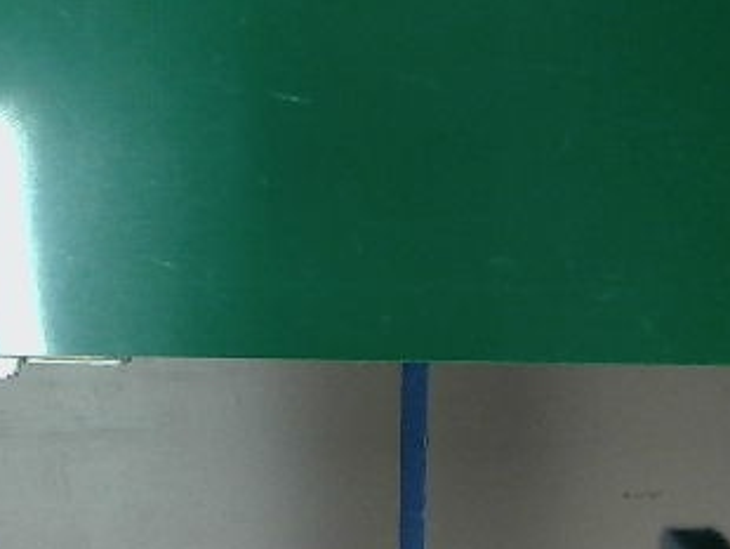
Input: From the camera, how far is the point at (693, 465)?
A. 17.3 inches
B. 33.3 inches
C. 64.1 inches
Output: A. 17.3 inches
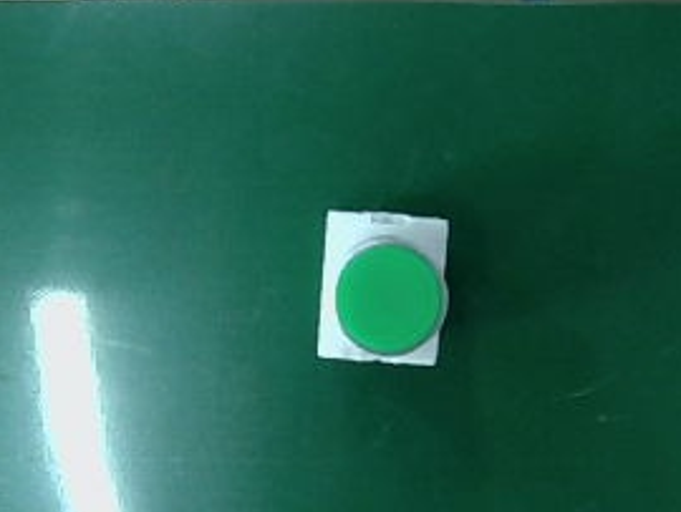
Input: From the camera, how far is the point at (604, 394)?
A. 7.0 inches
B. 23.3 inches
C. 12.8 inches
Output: C. 12.8 inches
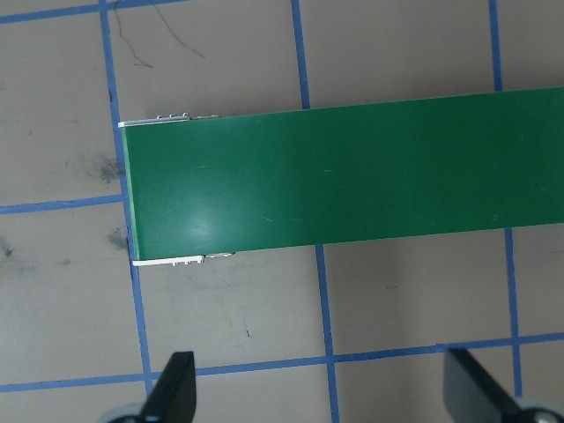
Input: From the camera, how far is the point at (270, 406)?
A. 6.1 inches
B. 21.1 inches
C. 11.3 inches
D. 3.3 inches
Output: B. 21.1 inches
